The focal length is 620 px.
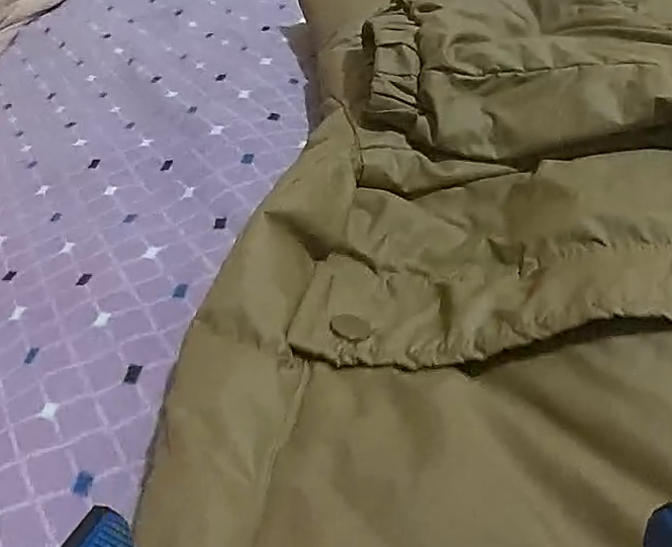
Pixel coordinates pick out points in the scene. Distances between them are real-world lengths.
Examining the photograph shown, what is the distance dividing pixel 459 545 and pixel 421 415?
0.139 feet

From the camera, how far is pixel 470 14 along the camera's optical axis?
30.3 cm

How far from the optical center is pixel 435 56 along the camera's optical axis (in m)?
0.29

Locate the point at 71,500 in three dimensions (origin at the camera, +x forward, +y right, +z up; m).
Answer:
(0.194, -0.094, -0.077)

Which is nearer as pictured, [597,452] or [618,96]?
[597,452]

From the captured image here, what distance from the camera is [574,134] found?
0.27m

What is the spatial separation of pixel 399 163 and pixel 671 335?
0.498 ft

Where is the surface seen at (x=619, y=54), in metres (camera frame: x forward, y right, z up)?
(0.270, 0.135, 0.111)

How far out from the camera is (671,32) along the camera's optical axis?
0.27 metres

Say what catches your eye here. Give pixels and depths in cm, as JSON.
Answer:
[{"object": "large brown hooded coat", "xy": [594, 342], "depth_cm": 18.3}]

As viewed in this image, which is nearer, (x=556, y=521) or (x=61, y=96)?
(x=556, y=521)

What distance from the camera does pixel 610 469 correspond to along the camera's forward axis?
15.3 centimetres

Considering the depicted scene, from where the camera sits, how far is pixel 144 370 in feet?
0.78

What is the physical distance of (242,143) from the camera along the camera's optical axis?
0.36 meters

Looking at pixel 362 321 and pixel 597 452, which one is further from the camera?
pixel 362 321

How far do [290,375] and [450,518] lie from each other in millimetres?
68

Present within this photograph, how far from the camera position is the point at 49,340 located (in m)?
0.26

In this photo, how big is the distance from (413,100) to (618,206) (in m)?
0.11
